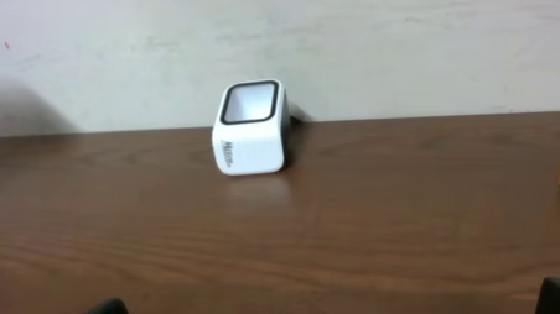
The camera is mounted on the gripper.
38 inches — is the spot at (533, 43) closer than that to the camera? yes
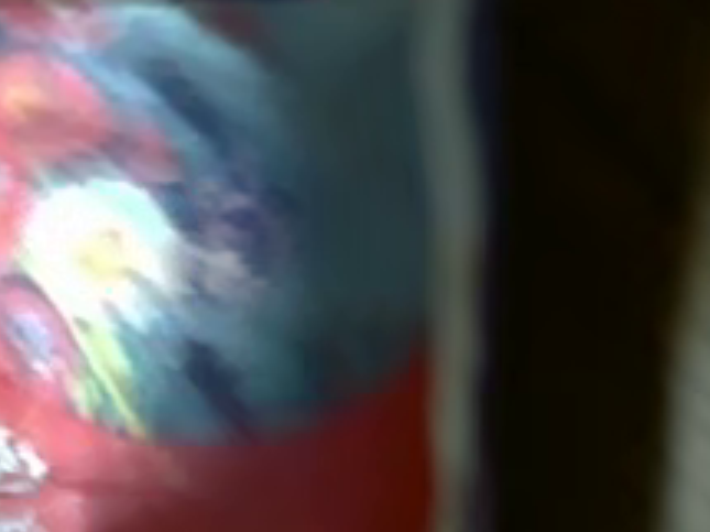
10 inches — is the spot at (510, 242) closer than that to the camera? yes
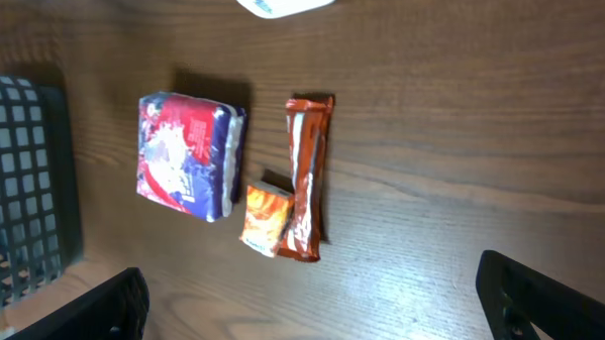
12 inches — is the spot at (132, 76) closer than that to the camera? no
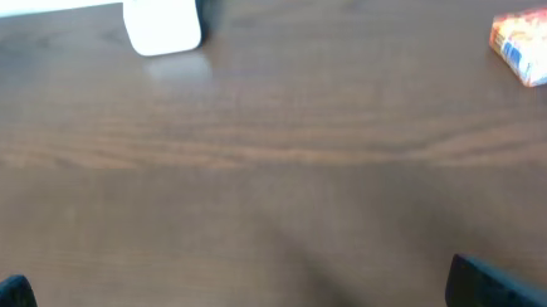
7 inches — is the spot at (149, 220) closer than that to the camera? no
